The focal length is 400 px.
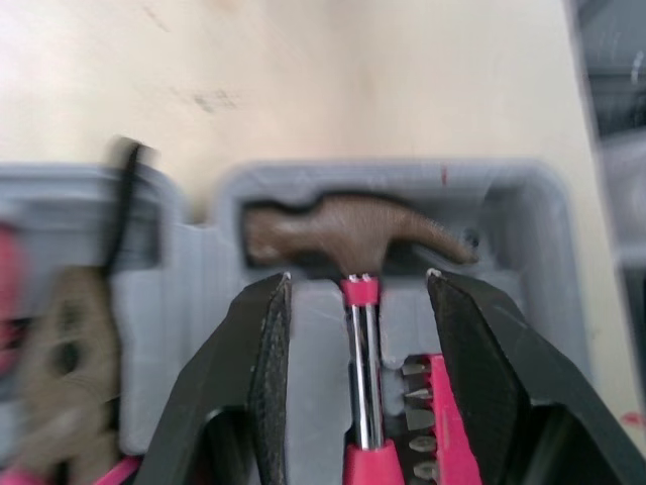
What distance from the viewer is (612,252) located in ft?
0.487

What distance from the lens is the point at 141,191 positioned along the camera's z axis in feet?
0.397

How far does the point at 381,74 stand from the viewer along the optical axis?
0.152m

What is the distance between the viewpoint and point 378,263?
0.126 m

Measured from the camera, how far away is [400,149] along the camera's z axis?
148 millimetres

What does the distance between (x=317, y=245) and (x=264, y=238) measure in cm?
1.6

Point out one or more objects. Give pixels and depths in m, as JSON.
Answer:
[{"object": "hammer", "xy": [352, 230], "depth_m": 0.127}]

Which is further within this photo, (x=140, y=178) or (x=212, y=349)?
(x=140, y=178)

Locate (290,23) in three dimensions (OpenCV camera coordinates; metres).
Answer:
(-0.015, -0.087, 0.152)

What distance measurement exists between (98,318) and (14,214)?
1.70 inches

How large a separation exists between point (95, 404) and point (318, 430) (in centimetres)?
6.2

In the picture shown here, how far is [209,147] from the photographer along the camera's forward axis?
0.460ft

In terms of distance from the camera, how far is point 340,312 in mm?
123

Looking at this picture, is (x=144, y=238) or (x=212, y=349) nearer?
(x=212, y=349)

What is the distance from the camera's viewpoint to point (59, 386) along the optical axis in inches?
4.20

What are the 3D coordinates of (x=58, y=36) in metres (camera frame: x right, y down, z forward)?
(-0.099, -0.077, 0.142)

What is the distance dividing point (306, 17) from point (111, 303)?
126 millimetres

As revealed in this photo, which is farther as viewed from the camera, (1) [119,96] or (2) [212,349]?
(1) [119,96]
